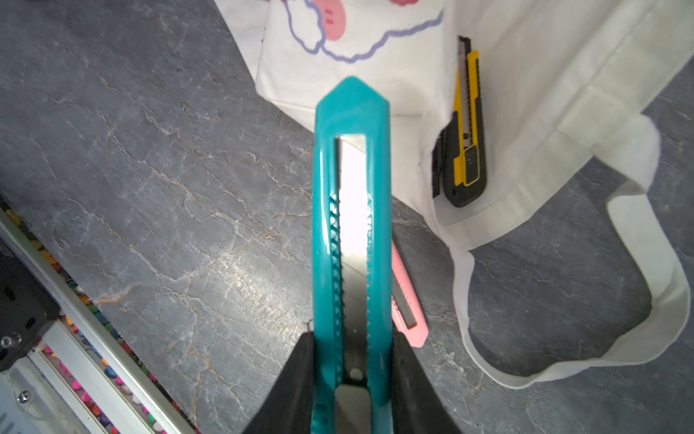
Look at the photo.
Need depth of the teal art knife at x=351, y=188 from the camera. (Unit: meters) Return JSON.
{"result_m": 0.080}

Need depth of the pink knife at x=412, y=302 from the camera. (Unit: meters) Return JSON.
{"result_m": 0.214}

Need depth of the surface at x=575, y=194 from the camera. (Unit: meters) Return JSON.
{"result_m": 0.224}

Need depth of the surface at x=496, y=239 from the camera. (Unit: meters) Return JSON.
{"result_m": 0.222}

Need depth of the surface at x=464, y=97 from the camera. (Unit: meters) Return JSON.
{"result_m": 0.212}

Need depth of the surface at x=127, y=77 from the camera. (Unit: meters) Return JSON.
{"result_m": 0.256}

